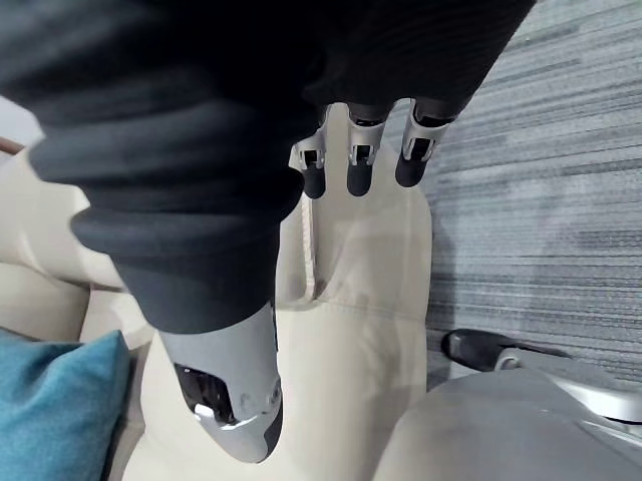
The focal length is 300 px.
The distance from the camera to the blue cushion at pixel (49, 400) is 37.6 cm.
Of the spot at (350, 244) and the spot at (571, 174), nearest the camera position is the spot at (350, 244).
The 3D distance between the spot at (388, 368) and the blue cushion at pixel (49, 400) comes to 42.9 cm.
The distance from the spot at (566, 353) to the spot at (629, 267) is 16.9 cm.
In camera coordinates, the spot at (493, 42) has a depth of 5.4 cm.
The distance separating the spot at (571, 174) and the spot at (493, 42) is roughly 65.5 cm.
The estimated depth of the spot at (566, 353) from the camera is 48.8 cm.
